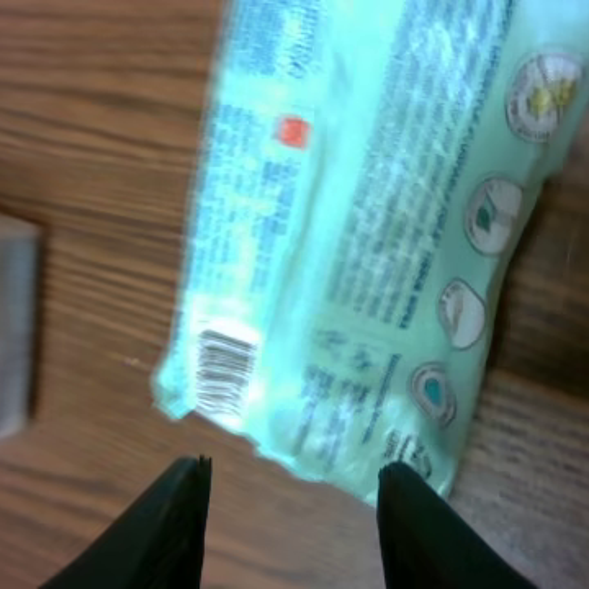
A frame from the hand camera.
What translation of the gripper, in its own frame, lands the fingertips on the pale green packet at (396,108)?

right: 0.017 meters / up: 0.062 meters / forward: 0.025 meters

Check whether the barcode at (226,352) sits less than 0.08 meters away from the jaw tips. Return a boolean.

true

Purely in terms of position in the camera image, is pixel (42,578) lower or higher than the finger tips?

lower

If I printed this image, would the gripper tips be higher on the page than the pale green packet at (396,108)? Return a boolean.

false

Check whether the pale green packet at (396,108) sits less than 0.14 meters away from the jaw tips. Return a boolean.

true

